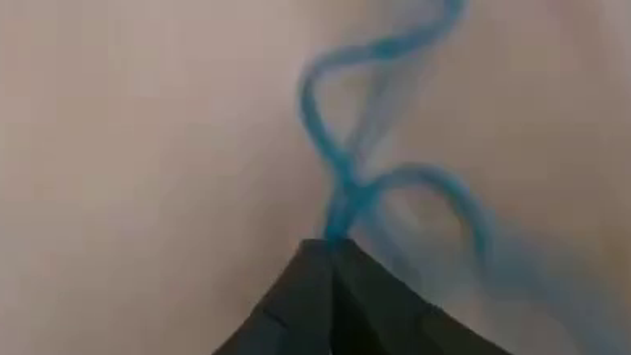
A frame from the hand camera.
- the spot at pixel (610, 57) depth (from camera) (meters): 0.105
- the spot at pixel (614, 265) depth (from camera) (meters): 0.104
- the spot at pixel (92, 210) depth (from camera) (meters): 0.099
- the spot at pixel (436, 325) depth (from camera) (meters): 0.069
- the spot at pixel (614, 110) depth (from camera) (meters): 0.104
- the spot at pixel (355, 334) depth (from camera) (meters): 0.075
